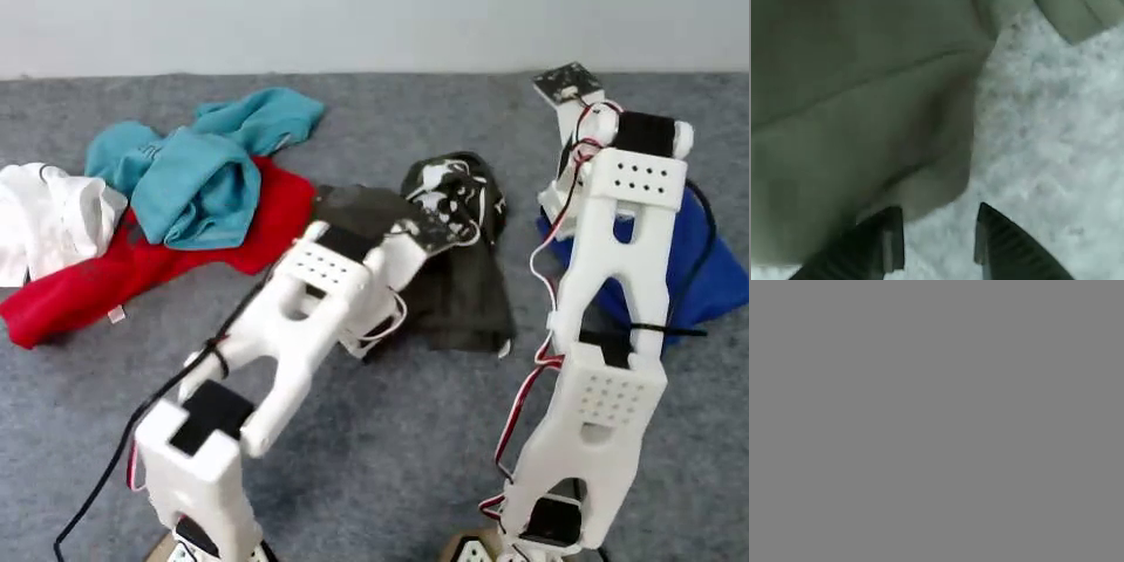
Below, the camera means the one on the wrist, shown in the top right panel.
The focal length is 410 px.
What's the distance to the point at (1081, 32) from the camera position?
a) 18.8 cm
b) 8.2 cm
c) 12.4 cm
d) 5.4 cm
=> c)
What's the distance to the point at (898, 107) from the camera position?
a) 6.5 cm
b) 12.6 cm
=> b)
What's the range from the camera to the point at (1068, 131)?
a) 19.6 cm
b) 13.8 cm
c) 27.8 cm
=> b)
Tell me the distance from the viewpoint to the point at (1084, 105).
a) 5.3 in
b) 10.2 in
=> a)
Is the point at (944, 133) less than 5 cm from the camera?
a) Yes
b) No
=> b)
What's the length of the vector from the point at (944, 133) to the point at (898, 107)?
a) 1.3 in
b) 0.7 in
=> b)
